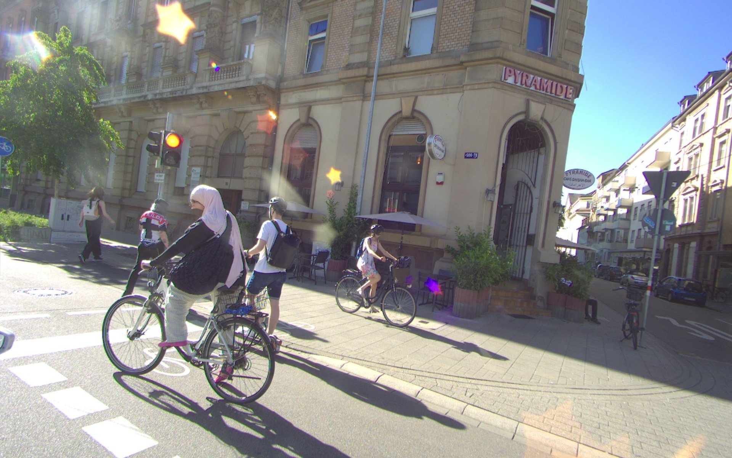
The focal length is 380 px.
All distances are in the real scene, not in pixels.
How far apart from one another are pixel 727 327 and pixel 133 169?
2661 cm

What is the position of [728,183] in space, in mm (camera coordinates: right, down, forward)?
(24072, -3600, 25117)

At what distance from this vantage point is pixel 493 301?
32.0 ft

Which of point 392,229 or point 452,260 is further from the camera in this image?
point 392,229

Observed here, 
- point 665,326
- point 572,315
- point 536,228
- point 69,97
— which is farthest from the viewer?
point 69,97

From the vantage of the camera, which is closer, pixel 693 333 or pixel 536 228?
pixel 536 228

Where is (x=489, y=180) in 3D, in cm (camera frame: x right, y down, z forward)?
(317, -146, 978)

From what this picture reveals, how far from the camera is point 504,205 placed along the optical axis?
11918 millimetres

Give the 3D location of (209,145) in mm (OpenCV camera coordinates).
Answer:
(-6718, -3808, 15965)

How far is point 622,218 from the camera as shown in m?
51.8

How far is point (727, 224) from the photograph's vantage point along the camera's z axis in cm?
2465

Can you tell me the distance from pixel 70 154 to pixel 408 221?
1222 centimetres

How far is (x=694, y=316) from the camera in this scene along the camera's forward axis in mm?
15682

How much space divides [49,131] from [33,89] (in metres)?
1.36

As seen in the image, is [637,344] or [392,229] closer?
[637,344]

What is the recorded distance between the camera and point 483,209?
979 centimetres

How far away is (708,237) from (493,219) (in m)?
27.2

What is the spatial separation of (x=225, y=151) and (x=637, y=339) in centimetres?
1549

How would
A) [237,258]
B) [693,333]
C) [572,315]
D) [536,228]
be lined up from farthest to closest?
[693,333], [536,228], [572,315], [237,258]

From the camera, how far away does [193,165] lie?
16.3 m

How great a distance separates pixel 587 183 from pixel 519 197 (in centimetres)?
219

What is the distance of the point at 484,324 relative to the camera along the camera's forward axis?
7.89 meters

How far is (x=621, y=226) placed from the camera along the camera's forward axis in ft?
158
